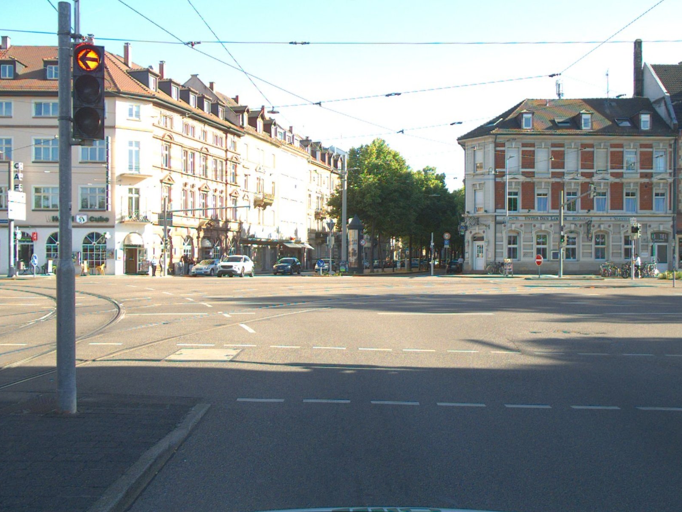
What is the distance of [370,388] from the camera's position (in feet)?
25.3

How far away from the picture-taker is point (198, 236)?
67.5 m

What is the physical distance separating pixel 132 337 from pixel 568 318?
9.81 metres

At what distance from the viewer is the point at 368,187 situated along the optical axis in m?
66.4

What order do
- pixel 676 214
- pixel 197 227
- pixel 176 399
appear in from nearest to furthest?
pixel 176 399 → pixel 676 214 → pixel 197 227

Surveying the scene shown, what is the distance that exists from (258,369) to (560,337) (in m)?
6.38

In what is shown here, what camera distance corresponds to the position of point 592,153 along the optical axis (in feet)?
189

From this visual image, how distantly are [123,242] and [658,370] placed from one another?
2101 inches

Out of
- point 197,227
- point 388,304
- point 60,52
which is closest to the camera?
point 60,52

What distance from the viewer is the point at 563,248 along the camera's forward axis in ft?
189

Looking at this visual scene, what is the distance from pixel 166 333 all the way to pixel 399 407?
648 centimetres

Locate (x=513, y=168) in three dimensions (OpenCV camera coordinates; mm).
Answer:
(14556, -7056, 57835)

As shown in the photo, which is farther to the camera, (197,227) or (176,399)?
(197,227)

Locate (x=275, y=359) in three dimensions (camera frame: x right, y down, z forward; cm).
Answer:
(-90, 135, 945)

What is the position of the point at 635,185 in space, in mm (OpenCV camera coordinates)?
(24894, -5641, 57737)

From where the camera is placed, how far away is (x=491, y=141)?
5767 centimetres

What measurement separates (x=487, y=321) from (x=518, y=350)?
421 centimetres

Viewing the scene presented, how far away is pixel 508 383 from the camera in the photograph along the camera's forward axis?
8138mm

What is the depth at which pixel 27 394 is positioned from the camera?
7005mm

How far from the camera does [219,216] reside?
7220 centimetres

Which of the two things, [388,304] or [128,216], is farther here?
[128,216]

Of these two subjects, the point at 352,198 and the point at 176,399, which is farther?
the point at 352,198

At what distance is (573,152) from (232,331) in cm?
5109
